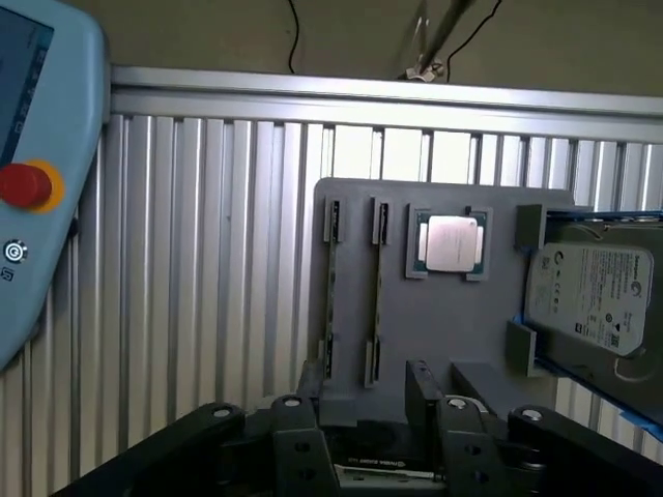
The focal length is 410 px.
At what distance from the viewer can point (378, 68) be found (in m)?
1.124

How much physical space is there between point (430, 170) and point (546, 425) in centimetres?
25.7

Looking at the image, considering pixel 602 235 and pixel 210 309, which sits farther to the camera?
pixel 210 309

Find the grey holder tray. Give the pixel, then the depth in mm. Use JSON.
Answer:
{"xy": [456, 331], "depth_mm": 328}

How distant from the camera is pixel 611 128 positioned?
328 mm

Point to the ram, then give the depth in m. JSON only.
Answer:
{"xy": [332, 285], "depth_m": 0.318}

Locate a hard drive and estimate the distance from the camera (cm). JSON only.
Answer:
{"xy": [595, 296], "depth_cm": 24.3}

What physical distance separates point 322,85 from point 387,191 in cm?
9.8

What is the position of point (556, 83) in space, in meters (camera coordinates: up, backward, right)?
(0.481, -1.141, 0.640)

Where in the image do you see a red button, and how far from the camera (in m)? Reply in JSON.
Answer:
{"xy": [23, 184], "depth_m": 0.262}

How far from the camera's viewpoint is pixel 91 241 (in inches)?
12.87

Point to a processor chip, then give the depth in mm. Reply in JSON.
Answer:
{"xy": [451, 244], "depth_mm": 310}

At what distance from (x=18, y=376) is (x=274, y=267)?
0.755 ft

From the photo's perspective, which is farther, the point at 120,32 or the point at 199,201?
the point at 120,32

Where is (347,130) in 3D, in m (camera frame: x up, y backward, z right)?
(0.097, -0.324, 0.013)

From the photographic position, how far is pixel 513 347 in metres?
0.317

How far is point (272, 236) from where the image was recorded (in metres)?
0.332

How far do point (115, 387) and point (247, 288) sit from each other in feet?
0.450

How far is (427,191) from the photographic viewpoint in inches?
12.64

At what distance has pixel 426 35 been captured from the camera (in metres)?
1.121

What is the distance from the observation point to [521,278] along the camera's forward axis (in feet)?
1.070

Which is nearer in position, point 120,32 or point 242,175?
point 242,175
